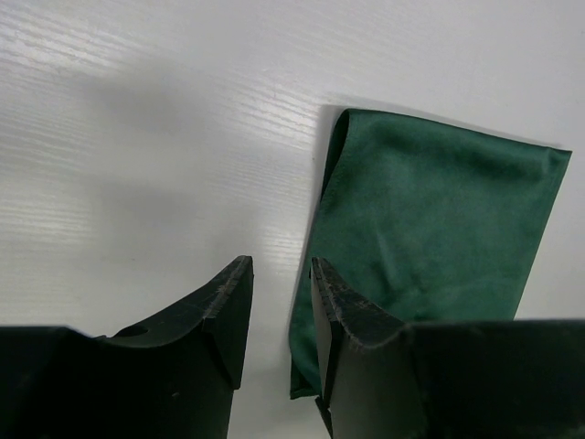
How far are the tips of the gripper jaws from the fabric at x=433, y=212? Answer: My estimate: 19.8 centimetres.
